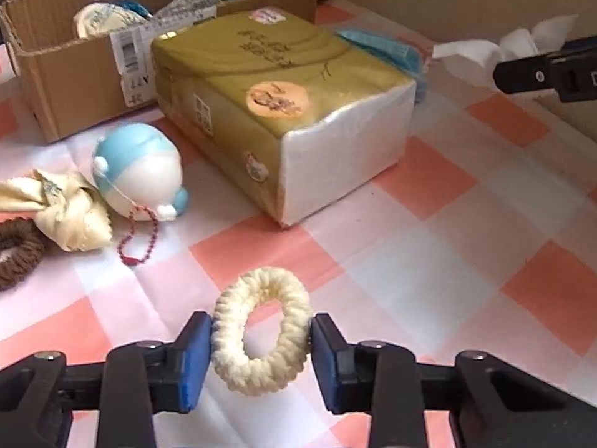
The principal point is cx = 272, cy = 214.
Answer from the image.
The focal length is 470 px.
Please state where the brown scrunchie is relative to the camera as three numbers (x, y, z) in m, using axes x right, y down, z forward.
=> (-0.133, 0.013, 0.227)
Using a camera-centered coordinate system with x right, y down, z forward, where is the blue-white round toy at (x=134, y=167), in m?
=> (-0.061, -0.022, 0.217)
